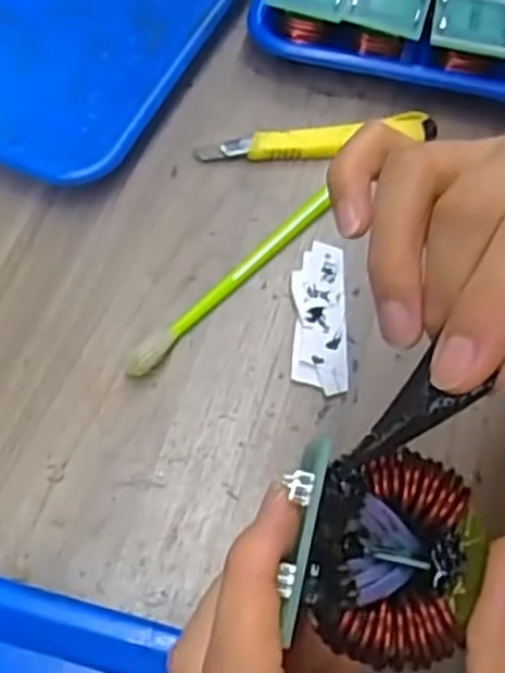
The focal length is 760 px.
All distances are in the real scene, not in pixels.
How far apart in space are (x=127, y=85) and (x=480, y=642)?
1.213 feet

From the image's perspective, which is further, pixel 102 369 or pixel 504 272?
pixel 102 369

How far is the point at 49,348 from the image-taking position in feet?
1.232

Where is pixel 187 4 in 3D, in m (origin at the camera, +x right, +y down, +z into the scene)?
(-0.043, -0.220, 0.485)

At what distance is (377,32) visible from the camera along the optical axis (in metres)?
0.433

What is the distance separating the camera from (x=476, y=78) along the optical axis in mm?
436

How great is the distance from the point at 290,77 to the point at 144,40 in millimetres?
97

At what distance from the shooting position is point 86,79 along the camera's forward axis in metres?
0.451

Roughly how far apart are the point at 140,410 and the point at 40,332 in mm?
66

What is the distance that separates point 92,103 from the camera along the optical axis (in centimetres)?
43.9

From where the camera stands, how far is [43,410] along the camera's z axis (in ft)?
1.185

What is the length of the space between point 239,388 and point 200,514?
2.43 inches

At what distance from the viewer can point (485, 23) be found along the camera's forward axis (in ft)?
1.417

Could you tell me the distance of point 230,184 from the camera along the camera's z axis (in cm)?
42.5

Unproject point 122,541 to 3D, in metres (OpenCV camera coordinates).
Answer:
(-0.057, 0.088, 0.340)

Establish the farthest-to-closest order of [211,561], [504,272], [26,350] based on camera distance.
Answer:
[26,350]
[211,561]
[504,272]

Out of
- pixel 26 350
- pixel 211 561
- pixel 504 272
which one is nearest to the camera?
pixel 504 272

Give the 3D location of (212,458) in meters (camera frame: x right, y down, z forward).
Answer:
(-0.019, 0.055, 0.359)

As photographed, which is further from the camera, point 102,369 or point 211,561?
point 102,369

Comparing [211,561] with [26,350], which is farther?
[26,350]

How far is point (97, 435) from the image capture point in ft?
1.173

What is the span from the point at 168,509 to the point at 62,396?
2.90 inches

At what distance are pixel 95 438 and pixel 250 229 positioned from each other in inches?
5.47
